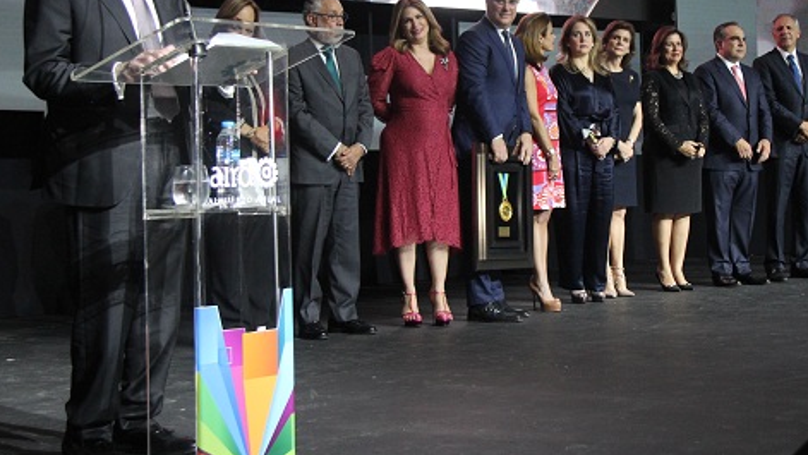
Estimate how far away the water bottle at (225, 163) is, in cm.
318.6
